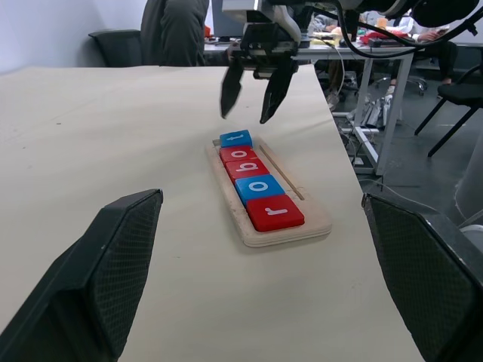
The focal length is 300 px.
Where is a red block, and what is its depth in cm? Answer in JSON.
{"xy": [275, 213], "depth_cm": 19.0}
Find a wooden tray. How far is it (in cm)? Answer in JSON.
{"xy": [318, 225], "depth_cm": 18.8}
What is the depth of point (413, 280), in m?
0.072
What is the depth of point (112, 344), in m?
0.066
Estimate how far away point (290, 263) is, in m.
0.165
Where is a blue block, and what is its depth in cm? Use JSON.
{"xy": [259, 186], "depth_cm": 21.9}
